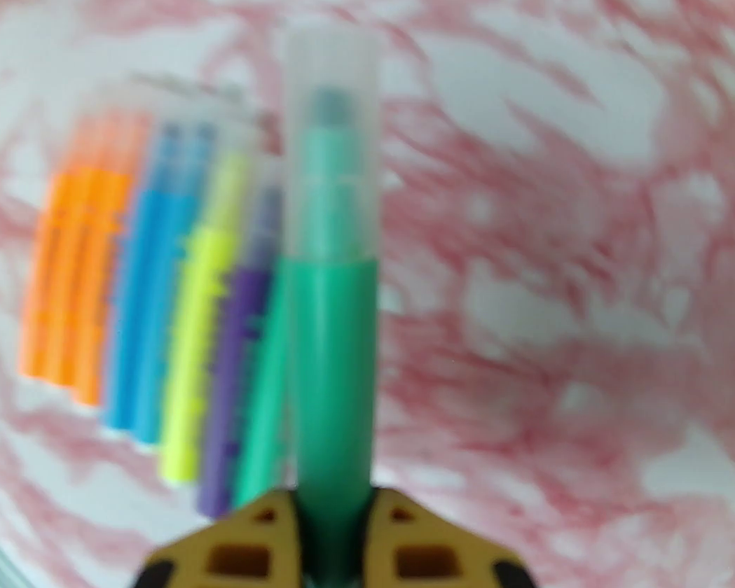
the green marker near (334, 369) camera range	0.071 m
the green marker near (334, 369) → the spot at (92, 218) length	0.135 m
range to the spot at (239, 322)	0.144 m
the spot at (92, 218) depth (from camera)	0.154 m
